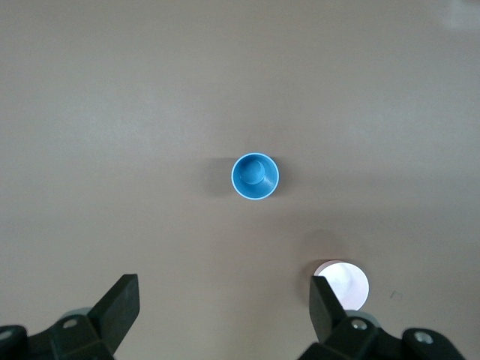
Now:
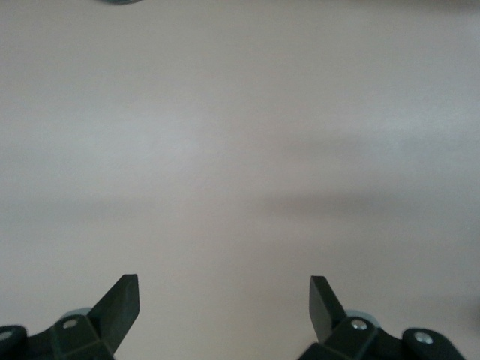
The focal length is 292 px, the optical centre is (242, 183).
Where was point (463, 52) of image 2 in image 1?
[417, 16]
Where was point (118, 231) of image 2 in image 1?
[158, 147]
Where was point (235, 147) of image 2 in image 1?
[251, 82]
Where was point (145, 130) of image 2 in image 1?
[183, 67]
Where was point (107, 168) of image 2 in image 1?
[151, 97]
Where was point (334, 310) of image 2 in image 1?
on the gripper
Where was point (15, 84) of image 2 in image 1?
[80, 29]
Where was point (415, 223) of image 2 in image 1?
[384, 144]
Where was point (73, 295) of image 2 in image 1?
[119, 201]
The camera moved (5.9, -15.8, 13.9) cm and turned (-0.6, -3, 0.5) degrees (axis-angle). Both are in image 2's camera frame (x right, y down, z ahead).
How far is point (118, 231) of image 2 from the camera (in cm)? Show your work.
Match in image 1: (158, 147)
Lens distortion: small
Corrected for the turn = (158, 147) rotated by (0.6, 3, -0.5) degrees = (174, 145)
Shift in y = 145 - 231 = -86 px
Pixels from centre = 145 - 183 = -38 px
Depth = (focal length * move down - pixels from centre * move ahead) / shift = (292 * (-15.8) - (-38) * 13.9) / (-86) = (-4613.6 - (-528.2)) / (-86) = -4085.4 / (-86) = 47.5 cm
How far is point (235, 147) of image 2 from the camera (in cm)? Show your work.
Match in image 1: (251, 82)
Lens distortion: small
Corrected for the turn = (251, 82) rotated by (0.6, 3, -0.5) degrees = (266, 78)
Shift in y = 78 - 147 = -69 px
Pixels from centre = 78 - 183 = -105 px
Depth = (focal length * move down - pixels from centre * move ahead) / shift = (292 * (-15.8) - (-105) * 13.9) / (-69) = (-4613.6 - (-1459.5)) / (-69) = -3154.1 / (-69) = 45.7 cm
